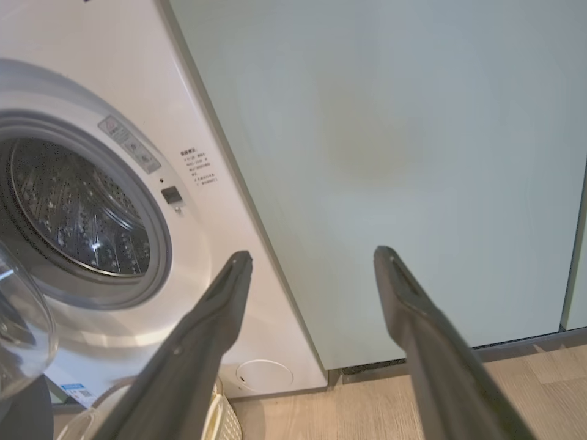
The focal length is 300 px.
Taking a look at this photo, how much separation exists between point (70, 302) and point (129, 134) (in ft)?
1.173

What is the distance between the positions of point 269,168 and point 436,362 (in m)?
0.316

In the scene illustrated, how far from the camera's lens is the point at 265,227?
0.400 metres

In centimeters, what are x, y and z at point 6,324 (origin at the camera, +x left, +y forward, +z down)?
(32.4, 34.2, 11.8)

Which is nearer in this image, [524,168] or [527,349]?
[524,168]

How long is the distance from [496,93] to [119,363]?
2.455 feet

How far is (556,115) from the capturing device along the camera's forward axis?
0.303m

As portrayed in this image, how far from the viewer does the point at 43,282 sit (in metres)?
0.519

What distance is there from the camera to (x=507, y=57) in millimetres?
282

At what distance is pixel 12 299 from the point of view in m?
0.362

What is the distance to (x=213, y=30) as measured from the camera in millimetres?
293

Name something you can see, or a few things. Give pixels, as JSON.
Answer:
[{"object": "drum", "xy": [77, 214]}]

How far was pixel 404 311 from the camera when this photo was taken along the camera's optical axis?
0.243ft

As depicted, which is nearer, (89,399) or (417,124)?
(417,124)

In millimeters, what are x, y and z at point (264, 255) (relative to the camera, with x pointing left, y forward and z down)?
(41, 425, 51)

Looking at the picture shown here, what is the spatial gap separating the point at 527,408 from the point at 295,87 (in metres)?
0.609

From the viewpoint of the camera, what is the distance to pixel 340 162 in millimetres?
349

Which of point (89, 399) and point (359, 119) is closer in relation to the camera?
point (359, 119)
